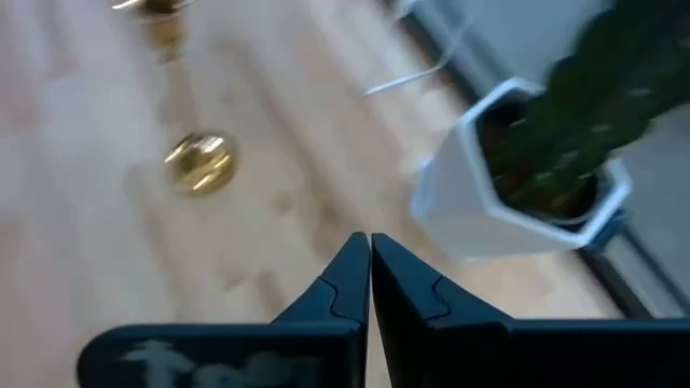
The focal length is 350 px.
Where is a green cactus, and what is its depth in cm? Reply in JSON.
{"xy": [619, 82], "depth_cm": 18.4}
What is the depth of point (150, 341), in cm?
3.3
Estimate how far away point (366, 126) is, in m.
0.418
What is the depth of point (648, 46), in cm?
16.7
